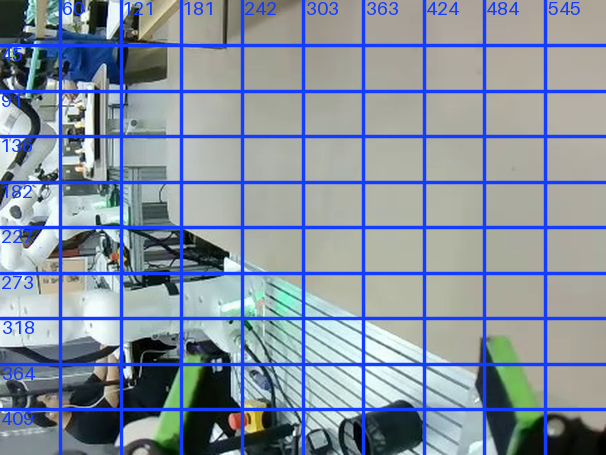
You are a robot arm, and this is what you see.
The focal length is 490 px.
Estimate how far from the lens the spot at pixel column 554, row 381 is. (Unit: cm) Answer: About 34.3 centimeters
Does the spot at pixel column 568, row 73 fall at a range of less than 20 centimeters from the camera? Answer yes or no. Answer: No
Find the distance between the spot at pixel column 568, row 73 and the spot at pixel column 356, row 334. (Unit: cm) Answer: About 55.8 centimeters
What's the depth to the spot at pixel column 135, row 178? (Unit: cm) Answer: About 235.6 centimeters
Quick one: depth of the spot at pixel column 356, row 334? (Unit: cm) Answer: About 78.1 centimeters
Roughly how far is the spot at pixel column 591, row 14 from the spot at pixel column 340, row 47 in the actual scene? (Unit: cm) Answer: About 31.4 centimeters
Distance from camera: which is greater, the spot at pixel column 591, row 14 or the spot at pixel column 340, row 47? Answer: The spot at pixel column 340, row 47
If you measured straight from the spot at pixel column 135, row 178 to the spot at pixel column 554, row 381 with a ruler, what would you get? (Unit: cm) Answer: About 229.3 centimeters
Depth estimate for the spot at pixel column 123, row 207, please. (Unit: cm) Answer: About 253.4 centimeters
